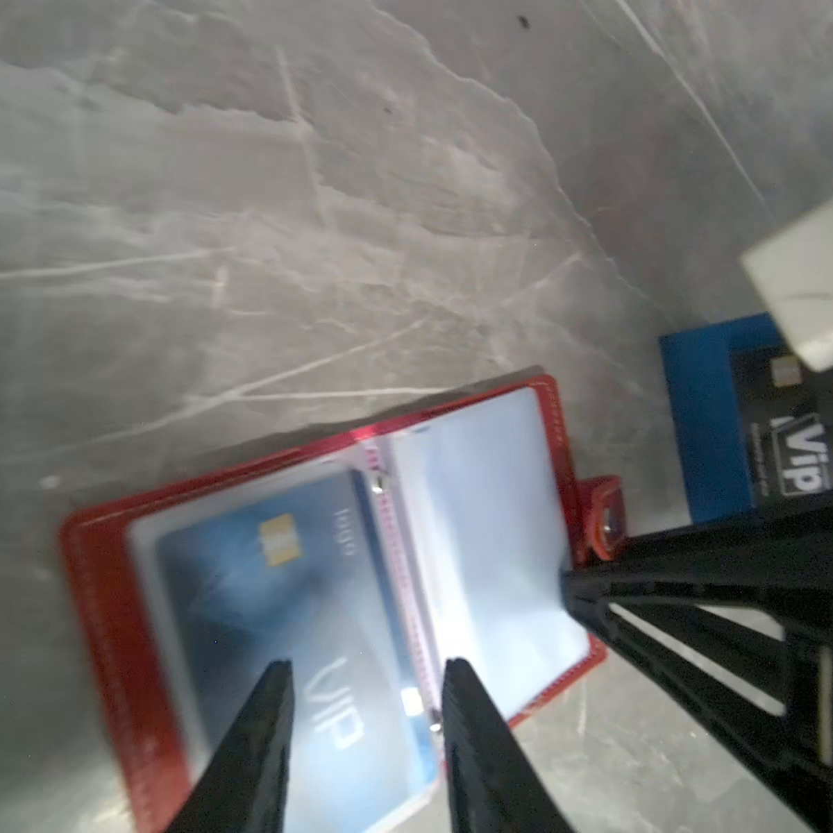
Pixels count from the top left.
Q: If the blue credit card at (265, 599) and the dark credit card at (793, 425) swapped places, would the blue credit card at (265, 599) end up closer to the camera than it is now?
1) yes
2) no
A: 2)
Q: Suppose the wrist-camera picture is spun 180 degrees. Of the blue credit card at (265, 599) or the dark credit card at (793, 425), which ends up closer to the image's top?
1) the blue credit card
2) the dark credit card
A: 1)
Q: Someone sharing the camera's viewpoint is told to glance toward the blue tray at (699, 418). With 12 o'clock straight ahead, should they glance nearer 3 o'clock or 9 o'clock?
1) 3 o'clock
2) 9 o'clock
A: 1)
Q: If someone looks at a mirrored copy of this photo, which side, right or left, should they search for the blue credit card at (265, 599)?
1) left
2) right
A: 2)
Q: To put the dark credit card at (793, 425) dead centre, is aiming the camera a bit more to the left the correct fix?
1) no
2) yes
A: 1)
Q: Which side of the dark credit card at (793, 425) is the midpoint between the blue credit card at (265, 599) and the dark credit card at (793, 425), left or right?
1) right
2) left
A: 2)
